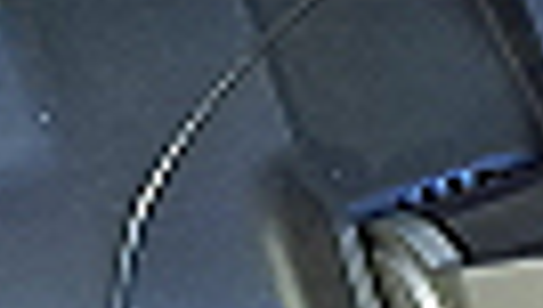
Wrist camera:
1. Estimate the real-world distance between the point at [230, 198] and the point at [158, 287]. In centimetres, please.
6.5 cm
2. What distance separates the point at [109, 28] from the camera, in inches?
17.1 in
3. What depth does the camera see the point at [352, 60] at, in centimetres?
49.4 cm
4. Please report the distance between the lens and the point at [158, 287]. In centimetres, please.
39.4 cm
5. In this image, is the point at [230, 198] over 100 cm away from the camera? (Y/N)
N
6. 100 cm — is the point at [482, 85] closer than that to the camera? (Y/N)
Y
